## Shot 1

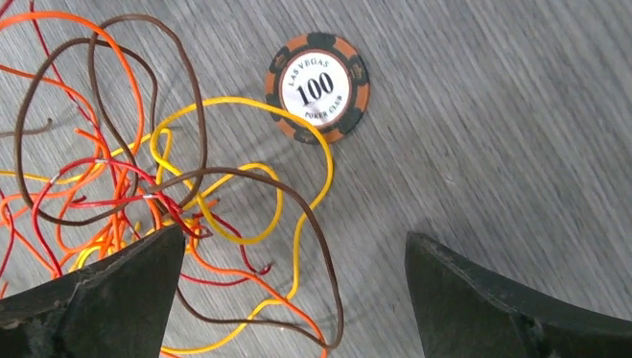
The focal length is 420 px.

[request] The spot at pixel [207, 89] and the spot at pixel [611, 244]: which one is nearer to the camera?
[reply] the spot at pixel [611, 244]
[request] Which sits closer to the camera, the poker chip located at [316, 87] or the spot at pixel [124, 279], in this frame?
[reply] the spot at pixel [124, 279]
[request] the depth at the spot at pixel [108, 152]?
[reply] 19.2 cm
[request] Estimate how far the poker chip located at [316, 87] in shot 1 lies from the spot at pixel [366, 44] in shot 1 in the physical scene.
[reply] 2.3 cm
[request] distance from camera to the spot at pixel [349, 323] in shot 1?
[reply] 16.9 cm
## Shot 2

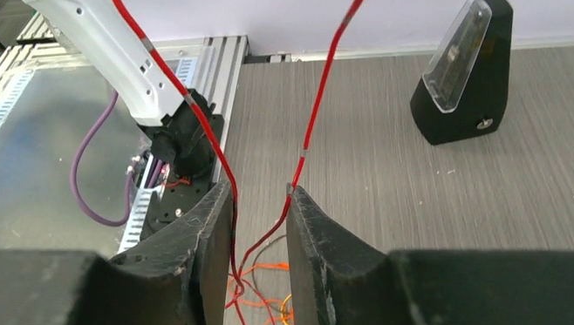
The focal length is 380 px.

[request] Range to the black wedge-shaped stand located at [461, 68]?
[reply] 47.3 cm
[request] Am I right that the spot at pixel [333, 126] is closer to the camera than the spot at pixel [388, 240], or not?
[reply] no
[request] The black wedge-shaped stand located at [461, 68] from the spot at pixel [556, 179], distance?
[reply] 20.1 cm
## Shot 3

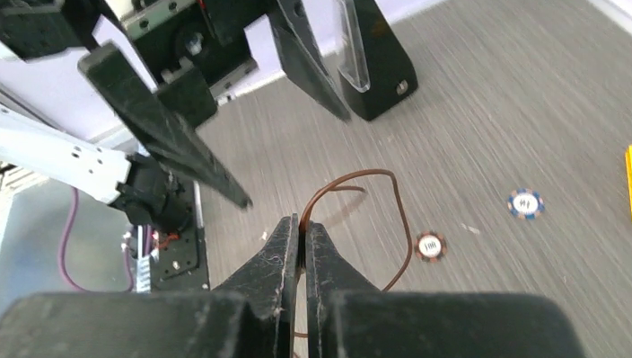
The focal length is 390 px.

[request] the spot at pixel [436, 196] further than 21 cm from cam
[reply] yes
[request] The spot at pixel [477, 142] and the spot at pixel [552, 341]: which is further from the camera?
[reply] the spot at pixel [477, 142]
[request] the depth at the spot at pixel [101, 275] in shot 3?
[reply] 65.3 cm
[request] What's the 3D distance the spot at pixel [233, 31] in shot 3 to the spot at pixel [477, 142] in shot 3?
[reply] 41.5 cm
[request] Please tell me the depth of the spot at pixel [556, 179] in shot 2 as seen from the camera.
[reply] 51.4 cm
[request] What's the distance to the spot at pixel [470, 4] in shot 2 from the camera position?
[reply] 43.8 cm
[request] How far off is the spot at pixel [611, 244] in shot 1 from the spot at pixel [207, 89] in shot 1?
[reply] 15.4 cm
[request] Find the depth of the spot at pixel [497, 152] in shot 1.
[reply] 13.8 cm
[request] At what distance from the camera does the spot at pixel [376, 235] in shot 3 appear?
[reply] 53.4 cm
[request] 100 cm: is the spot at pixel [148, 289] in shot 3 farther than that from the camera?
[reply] no
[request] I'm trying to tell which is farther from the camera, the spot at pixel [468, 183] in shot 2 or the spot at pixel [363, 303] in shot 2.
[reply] the spot at pixel [468, 183] in shot 2
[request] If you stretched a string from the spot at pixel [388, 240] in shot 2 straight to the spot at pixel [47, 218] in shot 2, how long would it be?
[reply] 50.8 cm
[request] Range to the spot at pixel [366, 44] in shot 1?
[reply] 14.7 cm
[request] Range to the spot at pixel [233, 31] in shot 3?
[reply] 25.6 cm
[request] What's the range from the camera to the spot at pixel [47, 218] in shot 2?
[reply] 56.7 cm
